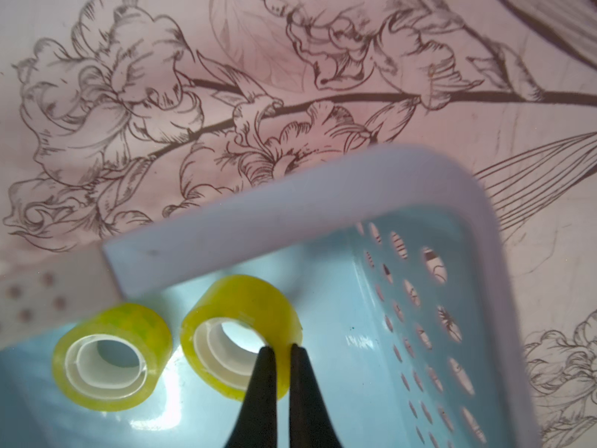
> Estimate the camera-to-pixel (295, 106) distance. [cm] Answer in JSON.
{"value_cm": 11.8}
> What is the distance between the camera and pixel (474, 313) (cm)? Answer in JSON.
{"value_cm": 5.2}
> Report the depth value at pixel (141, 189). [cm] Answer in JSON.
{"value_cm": 11.8}
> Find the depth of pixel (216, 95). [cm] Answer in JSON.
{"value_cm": 11.4}
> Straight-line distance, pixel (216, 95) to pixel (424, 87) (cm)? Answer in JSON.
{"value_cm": 9.9}
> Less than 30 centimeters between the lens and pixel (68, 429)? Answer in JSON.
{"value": true}
